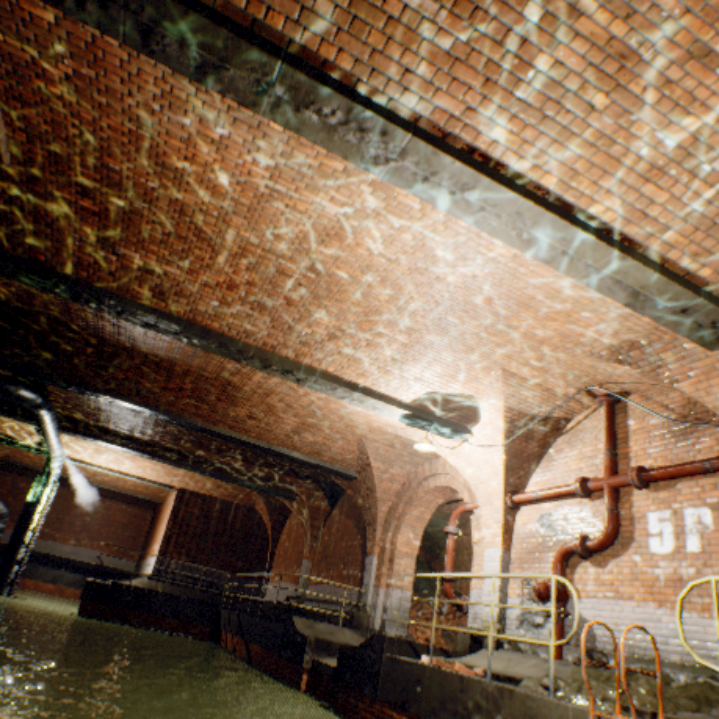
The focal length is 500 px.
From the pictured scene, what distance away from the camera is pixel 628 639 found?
7.18m

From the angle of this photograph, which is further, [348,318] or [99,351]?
[99,351]

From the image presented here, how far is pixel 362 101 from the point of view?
4580 millimetres

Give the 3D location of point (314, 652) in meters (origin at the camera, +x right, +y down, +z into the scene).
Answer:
(-1.04, 6.62, 10.62)

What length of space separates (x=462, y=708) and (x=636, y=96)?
689 centimetres

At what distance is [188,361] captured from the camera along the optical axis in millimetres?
10495

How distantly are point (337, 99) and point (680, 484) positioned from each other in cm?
693

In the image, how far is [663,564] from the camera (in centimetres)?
724

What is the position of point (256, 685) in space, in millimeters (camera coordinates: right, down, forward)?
(-2796, 8807, 12469)

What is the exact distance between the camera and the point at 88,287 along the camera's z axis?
25.6ft

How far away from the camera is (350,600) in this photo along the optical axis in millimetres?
14330

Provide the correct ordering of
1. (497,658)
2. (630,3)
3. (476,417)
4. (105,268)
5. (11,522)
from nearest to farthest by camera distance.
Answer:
1. (630,3)
2. (105,268)
3. (497,658)
4. (476,417)
5. (11,522)

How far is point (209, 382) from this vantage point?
11.4 metres

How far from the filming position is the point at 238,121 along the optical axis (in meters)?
5.08

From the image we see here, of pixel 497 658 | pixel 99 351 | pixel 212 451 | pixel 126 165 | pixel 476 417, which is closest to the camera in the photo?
pixel 126 165

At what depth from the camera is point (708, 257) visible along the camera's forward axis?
227 inches

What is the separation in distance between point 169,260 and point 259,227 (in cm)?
170

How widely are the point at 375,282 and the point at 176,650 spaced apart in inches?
650

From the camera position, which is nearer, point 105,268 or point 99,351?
point 105,268

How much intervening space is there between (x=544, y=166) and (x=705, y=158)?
135 cm

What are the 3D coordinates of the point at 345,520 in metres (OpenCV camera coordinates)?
(-0.53, 5.55, 16.62)

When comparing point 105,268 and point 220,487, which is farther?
point 220,487

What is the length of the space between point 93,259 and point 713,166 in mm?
7604
